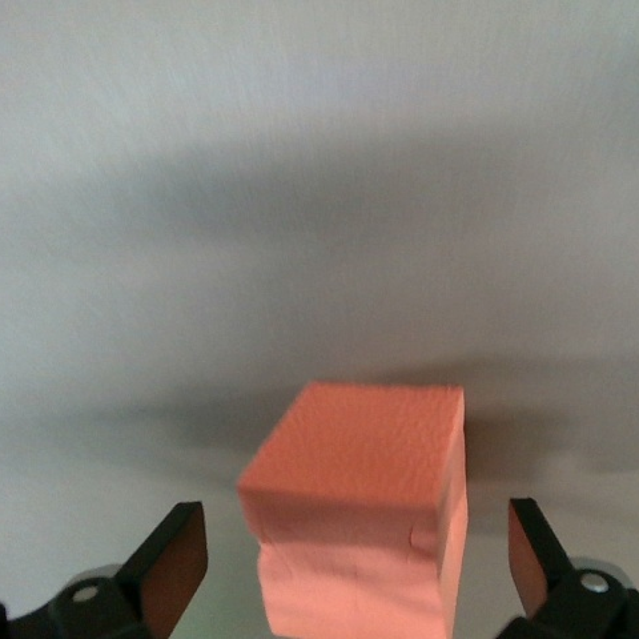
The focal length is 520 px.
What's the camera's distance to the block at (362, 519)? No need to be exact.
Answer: about 141 mm
